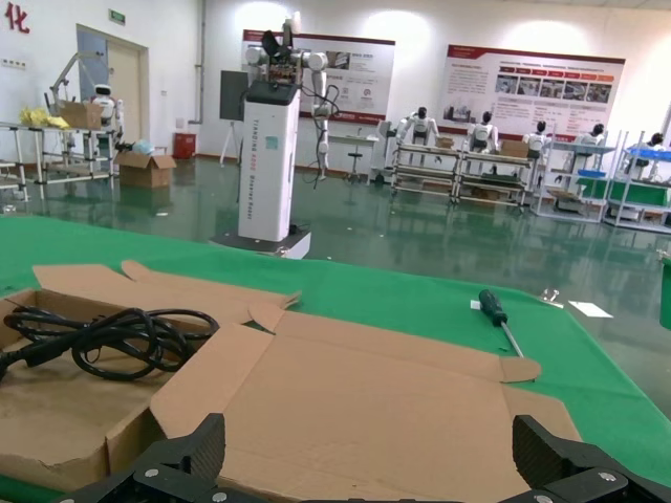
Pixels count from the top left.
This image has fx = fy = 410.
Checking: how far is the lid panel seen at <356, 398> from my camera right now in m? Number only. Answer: 0.3
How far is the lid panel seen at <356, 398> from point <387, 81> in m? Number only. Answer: 6.9
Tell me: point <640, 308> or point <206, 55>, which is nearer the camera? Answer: point <640, 308>
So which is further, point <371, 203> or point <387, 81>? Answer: point <387, 81>
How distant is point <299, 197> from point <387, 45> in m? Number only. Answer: 3.1
